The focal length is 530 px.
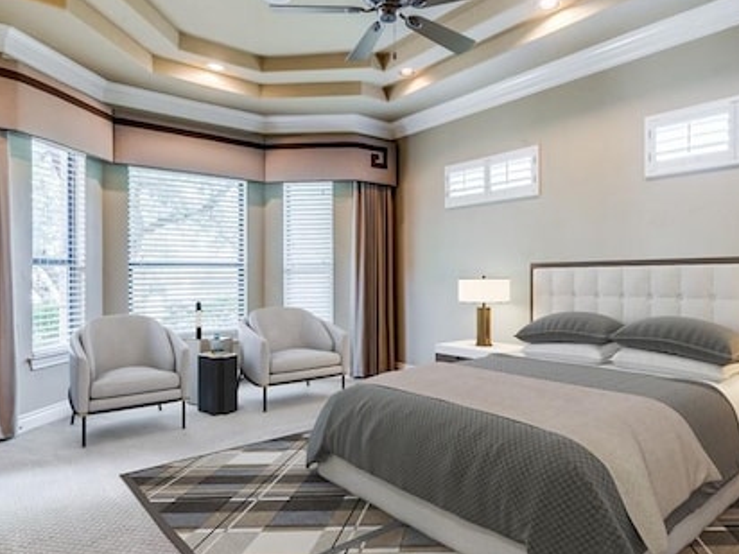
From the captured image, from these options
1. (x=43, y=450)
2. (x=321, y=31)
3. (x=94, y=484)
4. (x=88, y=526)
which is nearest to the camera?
(x=88, y=526)

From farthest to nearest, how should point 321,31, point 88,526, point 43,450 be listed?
point 321,31 → point 43,450 → point 88,526

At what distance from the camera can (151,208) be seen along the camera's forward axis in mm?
5785

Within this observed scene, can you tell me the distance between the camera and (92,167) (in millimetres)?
5324

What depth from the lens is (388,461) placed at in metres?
2.57

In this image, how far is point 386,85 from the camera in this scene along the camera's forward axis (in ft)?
18.6

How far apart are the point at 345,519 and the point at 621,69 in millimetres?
3855

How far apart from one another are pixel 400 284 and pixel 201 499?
153 inches

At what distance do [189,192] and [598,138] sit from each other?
4241mm

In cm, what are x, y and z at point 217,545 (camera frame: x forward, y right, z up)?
(244, -68, -122)

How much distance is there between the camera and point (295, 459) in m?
3.54

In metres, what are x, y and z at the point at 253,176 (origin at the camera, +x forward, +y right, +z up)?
(6.32, -1.32, 1.16)

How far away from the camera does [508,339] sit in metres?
5.03

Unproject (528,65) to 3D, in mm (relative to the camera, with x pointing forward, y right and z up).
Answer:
(4555, 1391, 1838)

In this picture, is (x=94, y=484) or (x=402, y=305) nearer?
(x=94, y=484)

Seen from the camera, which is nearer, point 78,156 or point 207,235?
point 78,156

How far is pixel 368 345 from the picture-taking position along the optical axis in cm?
619

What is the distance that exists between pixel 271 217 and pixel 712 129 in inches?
182

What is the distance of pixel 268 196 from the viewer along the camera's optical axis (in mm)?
6487

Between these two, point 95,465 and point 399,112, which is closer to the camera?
point 95,465

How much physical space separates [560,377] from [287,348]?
3.08m

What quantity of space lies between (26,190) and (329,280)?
9.93 ft

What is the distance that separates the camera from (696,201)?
3630mm
